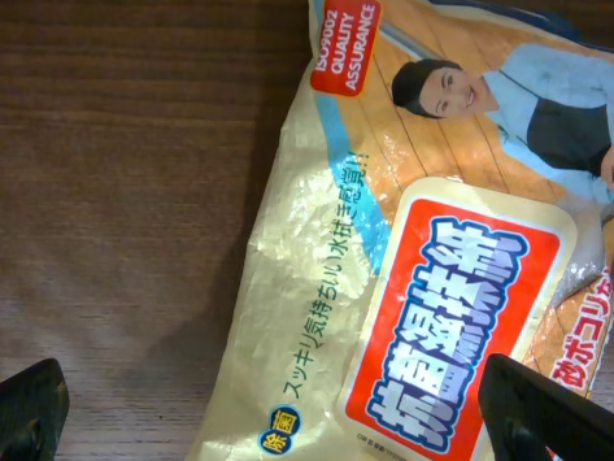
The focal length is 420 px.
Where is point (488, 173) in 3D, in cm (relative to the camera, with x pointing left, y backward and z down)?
(-5.4, -13.1, -1.7)

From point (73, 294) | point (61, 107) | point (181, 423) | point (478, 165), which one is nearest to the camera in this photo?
point (478, 165)

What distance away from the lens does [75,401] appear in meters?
0.190

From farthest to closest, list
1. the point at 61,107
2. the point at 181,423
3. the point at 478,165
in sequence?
the point at 181,423, the point at 61,107, the point at 478,165

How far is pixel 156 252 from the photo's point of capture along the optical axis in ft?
0.558

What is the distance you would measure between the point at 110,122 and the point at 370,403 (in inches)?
5.54

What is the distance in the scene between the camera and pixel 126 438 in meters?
0.196

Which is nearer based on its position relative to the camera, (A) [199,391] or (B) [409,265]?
(B) [409,265]

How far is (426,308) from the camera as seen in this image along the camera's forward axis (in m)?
0.140

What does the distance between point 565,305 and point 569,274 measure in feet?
0.033

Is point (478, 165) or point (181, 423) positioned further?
point (181, 423)

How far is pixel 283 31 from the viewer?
149mm

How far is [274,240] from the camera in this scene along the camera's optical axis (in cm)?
14.3

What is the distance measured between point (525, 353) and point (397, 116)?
0.276ft

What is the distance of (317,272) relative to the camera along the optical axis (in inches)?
5.72

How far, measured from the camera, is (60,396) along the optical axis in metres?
0.089

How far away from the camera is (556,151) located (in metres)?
0.124

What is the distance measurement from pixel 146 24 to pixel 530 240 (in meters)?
0.146

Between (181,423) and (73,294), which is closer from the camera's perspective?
(73,294)

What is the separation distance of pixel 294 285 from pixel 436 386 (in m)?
0.059

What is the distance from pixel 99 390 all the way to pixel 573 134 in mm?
209

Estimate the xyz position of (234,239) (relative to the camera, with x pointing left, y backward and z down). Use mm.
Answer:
(30, -169, 4)

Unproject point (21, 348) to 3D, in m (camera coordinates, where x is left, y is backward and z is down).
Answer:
(0.130, -0.181, 0.054)
